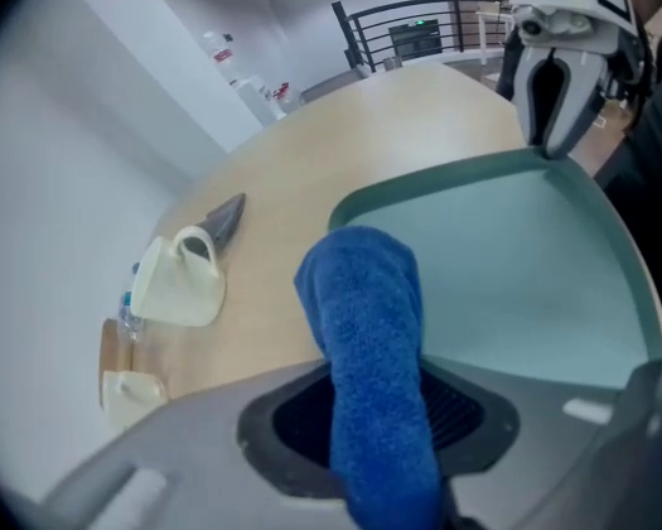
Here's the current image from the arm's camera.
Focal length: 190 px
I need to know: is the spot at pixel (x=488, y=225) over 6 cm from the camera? Yes
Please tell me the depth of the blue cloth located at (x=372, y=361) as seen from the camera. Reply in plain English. That's 6.8 cm.
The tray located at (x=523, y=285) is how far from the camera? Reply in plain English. Approximately 8.4 cm.
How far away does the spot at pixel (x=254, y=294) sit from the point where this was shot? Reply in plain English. Its depth is about 19.4 cm.
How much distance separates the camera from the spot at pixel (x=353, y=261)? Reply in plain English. The depth is 9.8 cm.
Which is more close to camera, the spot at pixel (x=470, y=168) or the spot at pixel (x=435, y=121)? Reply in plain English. That's the spot at pixel (x=470, y=168).
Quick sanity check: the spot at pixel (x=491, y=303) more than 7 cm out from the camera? Yes
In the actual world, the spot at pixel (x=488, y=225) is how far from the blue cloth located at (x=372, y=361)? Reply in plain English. Around 12.7 cm.
